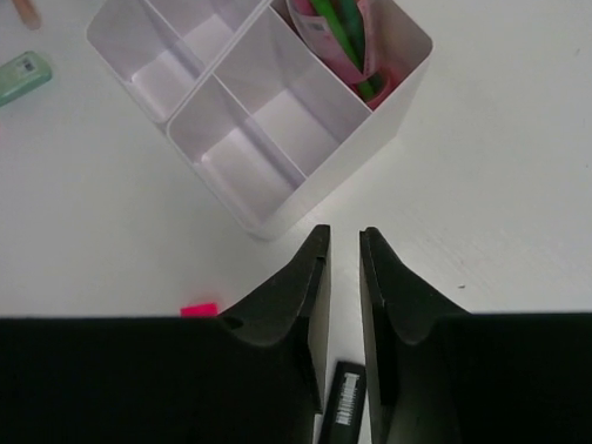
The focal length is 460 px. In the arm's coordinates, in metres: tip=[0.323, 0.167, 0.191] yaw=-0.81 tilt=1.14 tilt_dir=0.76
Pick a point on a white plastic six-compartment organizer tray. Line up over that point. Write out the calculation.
White plastic six-compartment organizer tray: at (194, 34)
Going straight down, the gripper lands at: (343, 274)
Gap right in the picture ≈ -0.127 m
Gap up in the picture ≈ 0.200 m
Picture right, in the arm's axes = (cos(yaw), sin(yaw)) = (cos(-0.81), sin(-0.81)) = (0.689, -0.724)
Picture up, in the arm's axes = (-sin(yaw), cos(yaw)) = (0.724, 0.689)
Move = gap right × picture right + gap up × picture up = -0.127 × (0.689, -0.724) + 0.200 × (0.724, 0.689) = (0.057, 0.230) m
Goal = tip + move = (0.323, 0.167) + (0.057, 0.230) = (0.380, 0.397) m
Length of the move = √(0.057² + 0.230²) = 0.237 m
Lined up before the move (within 0.02 m)? 0.237 ≥ 0.02, so no
